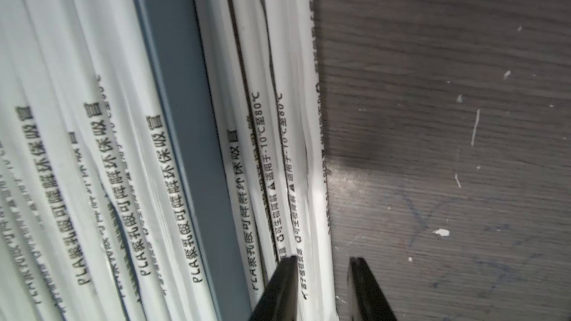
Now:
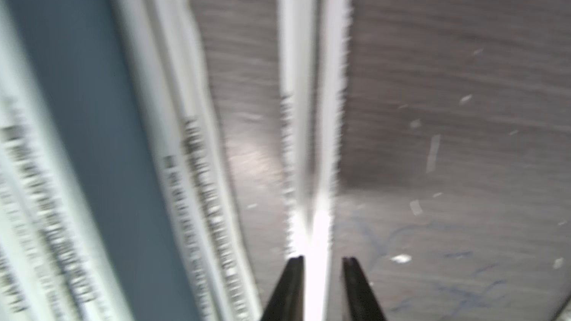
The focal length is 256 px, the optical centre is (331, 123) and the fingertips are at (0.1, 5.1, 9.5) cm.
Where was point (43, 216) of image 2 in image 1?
[114, 190]
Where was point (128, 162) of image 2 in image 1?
[196, 136]
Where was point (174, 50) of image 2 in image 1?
[246, 30]
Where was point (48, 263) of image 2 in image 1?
[114, 236]
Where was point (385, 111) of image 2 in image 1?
[433, 87]
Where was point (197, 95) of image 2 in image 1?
[263, 72]
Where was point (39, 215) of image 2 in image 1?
[111, 188]
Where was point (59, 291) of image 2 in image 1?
[121, 264]
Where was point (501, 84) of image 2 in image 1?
[541, 59]
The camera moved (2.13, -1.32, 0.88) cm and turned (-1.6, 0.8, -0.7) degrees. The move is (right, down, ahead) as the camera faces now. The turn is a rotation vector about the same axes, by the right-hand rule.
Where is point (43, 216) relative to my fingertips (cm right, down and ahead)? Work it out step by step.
Same point in image 1: (114, 190)
Lens distortion: small
Corrected for the turn = (114, 190) rotated by (1.6, -0.8, 0.7) degrees = (109, 180)
Shift in x = 109 - 43 = 66 px
Pixels from centre = 109 - 331 = -222 px
Depth = (focal length · move right - pixels from centre · move ahead) / shift = (256 · 2.13 - (-222) · 0.88) / 66 = (545.28 - (-195.36)) / 66 = 740.64 / 66 = 11.2 cm
Right of the camera ≈ -12.7 cm
Down from the camera ≈ 3.9 cm
Offset = (right, down, depth) - fingertips = (-12.7, 3.9, 11.2) - (0.1, 5.1, 9.5) = (-12.8, -1.2, 1.7) cm
Between the fingers? no
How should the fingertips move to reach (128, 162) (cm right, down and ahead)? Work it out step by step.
Same point in image 1: (196, 136)
Lens distortion: small
Corrected for the turn = (196, 136) rotated by (1.6, -0.8, 0.7) degrees = (191, 127)
Shift in x = 191 - 128 = 63 px
Pixels from centre = 191 - 331 = -140 px
Depth = (focal length · move right - pixels from centre · move ahead) / shift = (256 · 2.13 - (-140) · 0.88) / 63 = (545.28 - (-123.2)) / 63 = 668.48 / 63 = 10.6 cm
Right of the camera = (x - centre x) · depth / focal length = (128 - 331) · 10.6 / 256 = -8.4 cm
Down from the camera = (y - centre y) · depth / focal length = (162 - 123) · 10.6 / 256 = 1.6 cm
Offset = (right, down, depth) - fingertips = (-8.4, 1.6, 10.6) - (0.1, 5.1, 9.5) = (-8.5, -3.5, 1.1) cm
Between the fingers? no
